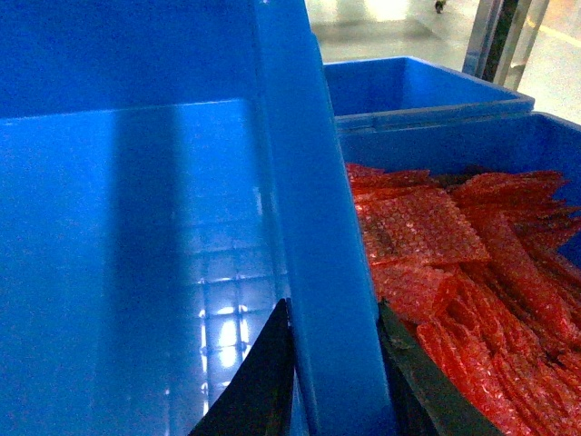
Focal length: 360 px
Question: Out of point column 342, row 257 and point column 187, row 174, which one is the farther away?
Answer: Point column 187, row 174.

Question: Distance of point column 464, row 343 from the lens? Answer in centimetres. Round it.
Answer: It's about 28 cm away.

Question: From the camera, how far is point column 90, row 381? Answer in centimetres. Round it.
Answer: Roughly 21 cm from the viewpoint.

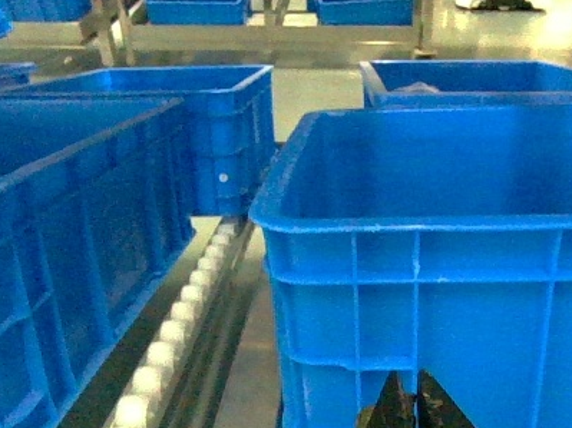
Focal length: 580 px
Question: Out of point column 369, row 335 and point column 218, row 331, which one is the farther away?
Answer: Point column 218, row 331.

Question: Distance of point column 68, row 365 from the lens? Answer in centimetres. Round it.
Answer: It's about 41 cm away.

Question: From the camera, how far is point column 248, row 390? Answer in centimetres. Round it.
Answer: Roughly 39 cm from the viewpoint.

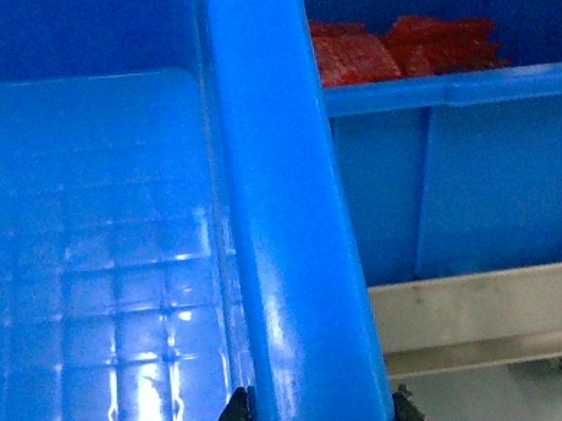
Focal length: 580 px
Question: Out of point column 378, row 69 and point column 317, row 149, which one is the farther away?
Answer: Point column 378, row 69.

Question: Distance of point column 179, row 114 from the lens? Answer in centimetres. Round it.
Answer: It's about 29 cm away.

Question: From the camera, how far is point column 95, row 186? Answer in centimetres. Round it.
Answer: Roughly 27 cm from the viewpoint.

